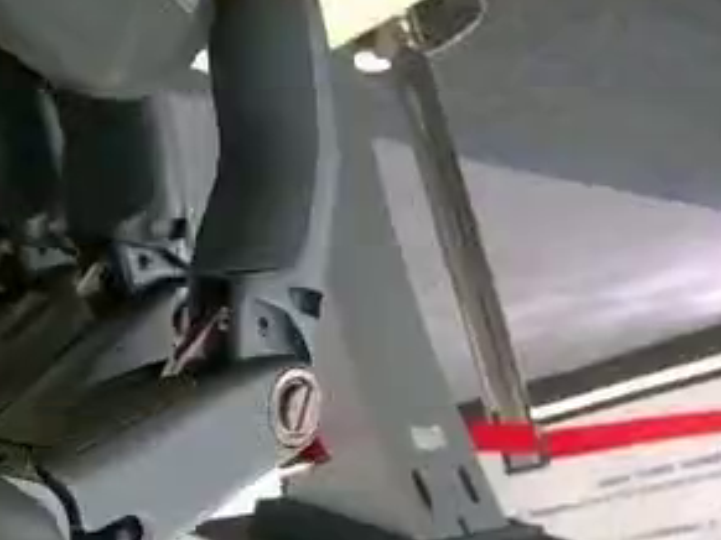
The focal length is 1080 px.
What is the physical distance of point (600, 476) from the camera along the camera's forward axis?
26.515ft

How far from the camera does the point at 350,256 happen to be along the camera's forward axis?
141.8cm

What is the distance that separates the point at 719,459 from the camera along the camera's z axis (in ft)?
24.866

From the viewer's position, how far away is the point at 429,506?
132.4 cm
